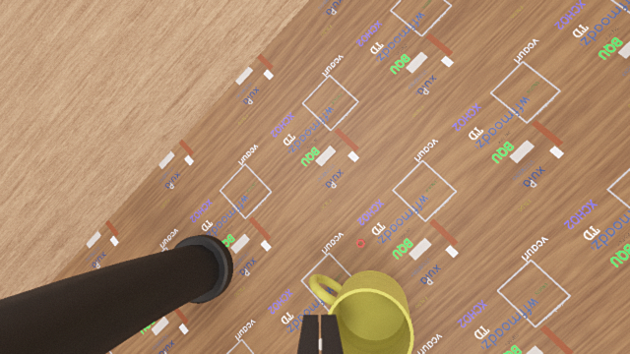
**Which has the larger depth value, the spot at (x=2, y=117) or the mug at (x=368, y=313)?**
The spot at (x=2, y=117)

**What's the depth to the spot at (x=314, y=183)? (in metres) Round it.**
0.46 metres

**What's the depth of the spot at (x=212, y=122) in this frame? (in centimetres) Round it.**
49 centimetres

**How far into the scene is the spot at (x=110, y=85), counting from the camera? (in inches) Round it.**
58 inches

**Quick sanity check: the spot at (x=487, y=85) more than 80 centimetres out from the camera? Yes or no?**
No

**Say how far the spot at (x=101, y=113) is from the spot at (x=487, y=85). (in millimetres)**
1533 millimetres

